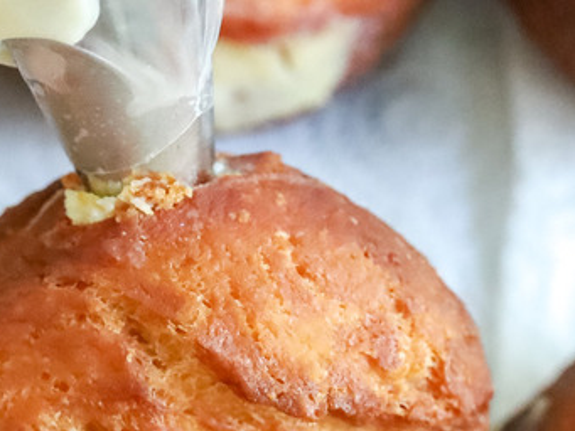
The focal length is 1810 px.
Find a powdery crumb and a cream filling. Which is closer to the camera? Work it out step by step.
Powdery crumb: at (123, 199), depth ~ 20.4 cm
Cream filling: at (282, 74), depth ~ 27.1 cm
Comparison: 20.4 < 27.1
Closer: powdery crumb
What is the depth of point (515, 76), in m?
0.287
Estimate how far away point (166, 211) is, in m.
0.204
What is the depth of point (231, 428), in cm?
20.6
